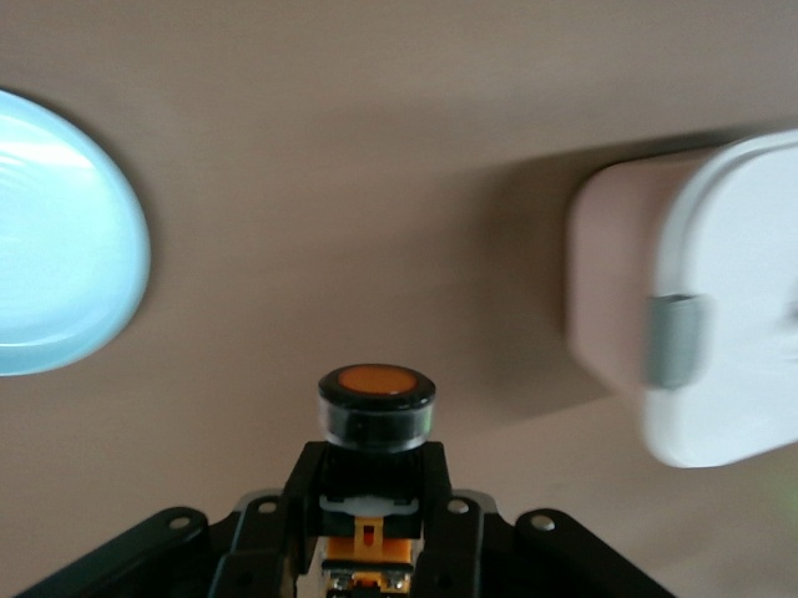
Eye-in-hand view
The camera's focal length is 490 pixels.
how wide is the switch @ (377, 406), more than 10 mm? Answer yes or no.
yes
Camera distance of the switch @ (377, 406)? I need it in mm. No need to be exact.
about 129 mm
